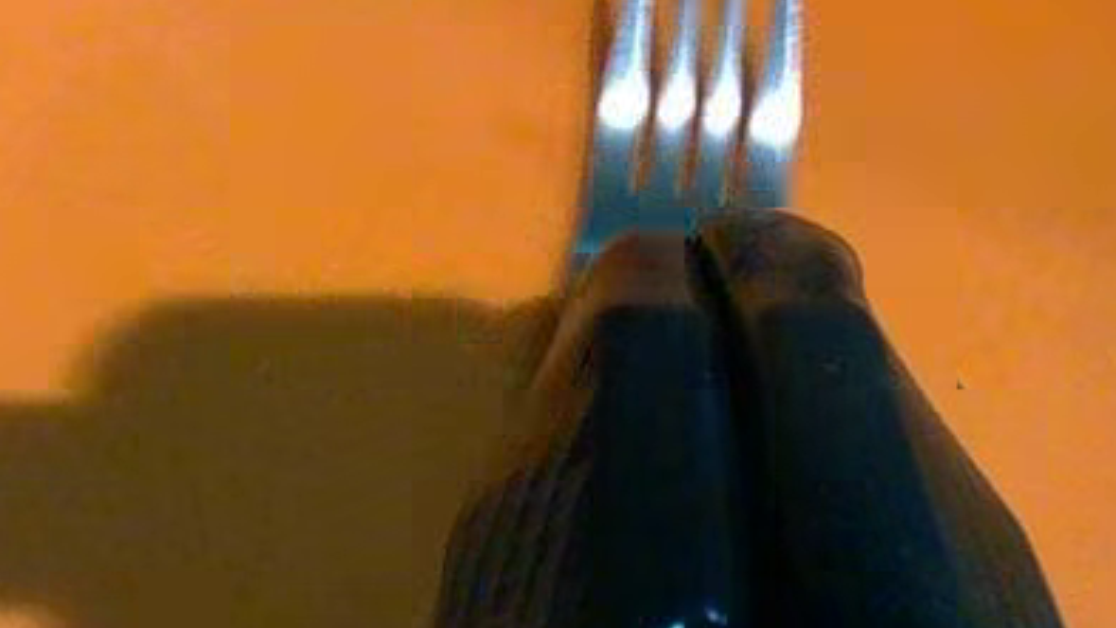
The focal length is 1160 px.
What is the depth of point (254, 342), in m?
0.132
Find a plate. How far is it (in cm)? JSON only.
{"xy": [134, 188], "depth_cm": 14.3}
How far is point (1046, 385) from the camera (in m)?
0.123
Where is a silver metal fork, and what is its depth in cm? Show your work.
Pixel: (671, 160)
Edge pixels: (602, 78), (798, 110)
Apparent size = √((798 − 602)² + (110 − 78)²) = 199 px
True size ≈ 2.4 cm
Depth = focal length × true size ÷ apparent size = 1160 × 2.4 ÷ 199 = 14.0 cm
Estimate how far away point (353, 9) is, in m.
0.158
